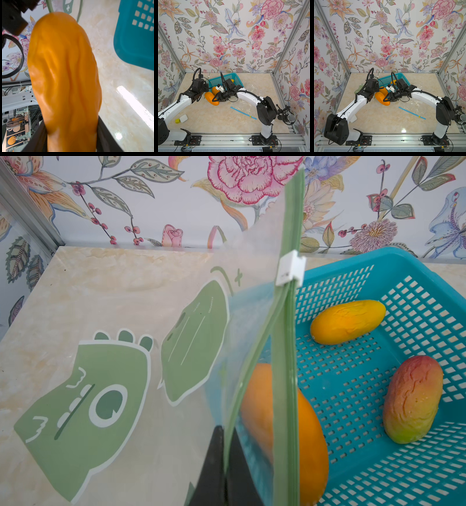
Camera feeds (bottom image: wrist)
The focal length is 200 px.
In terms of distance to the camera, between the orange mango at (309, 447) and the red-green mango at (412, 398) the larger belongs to the red-green mango.
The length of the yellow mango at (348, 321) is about 12.0 cm.
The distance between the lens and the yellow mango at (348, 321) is 29.5 cm.
